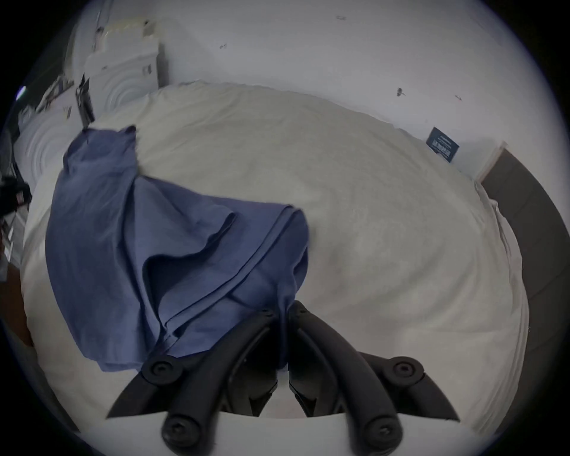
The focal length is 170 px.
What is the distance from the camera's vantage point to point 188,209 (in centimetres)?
13.3

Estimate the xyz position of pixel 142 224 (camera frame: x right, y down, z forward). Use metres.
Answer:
(-0.109, -0.003, 0.099)

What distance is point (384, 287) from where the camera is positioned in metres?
0.120

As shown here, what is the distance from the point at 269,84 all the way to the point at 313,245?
939 mm

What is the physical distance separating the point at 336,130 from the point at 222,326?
1.176ft

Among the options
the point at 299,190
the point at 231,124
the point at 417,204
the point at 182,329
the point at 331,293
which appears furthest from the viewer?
the point at 231,124

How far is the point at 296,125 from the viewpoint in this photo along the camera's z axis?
0.275 meters

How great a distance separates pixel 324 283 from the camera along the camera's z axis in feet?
0.386

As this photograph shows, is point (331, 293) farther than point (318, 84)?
No

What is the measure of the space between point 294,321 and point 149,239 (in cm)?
11.2

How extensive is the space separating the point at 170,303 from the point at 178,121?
35.0cm

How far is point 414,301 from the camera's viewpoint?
0.373 feet

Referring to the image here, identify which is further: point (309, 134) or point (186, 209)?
point (309, 134)

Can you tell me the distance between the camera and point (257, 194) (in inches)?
6.24

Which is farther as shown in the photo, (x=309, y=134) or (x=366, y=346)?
(x=309, y=134)

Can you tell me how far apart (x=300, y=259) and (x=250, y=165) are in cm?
12.5

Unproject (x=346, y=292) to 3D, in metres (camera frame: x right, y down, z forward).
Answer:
(0.046, 0.048, 0.116)

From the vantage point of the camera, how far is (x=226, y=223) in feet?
0.409

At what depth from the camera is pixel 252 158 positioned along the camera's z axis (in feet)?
0.635

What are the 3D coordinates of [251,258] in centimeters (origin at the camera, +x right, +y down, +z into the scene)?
(-2.3, 2.1, 11.4)

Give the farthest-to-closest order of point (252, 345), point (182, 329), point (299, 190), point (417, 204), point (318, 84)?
point (318, 84) → point (417, 204) → point (299, 190) → point (182, 329) → point (252, 345)

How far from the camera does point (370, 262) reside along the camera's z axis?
0.434 ft

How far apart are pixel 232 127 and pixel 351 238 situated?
0.832ft
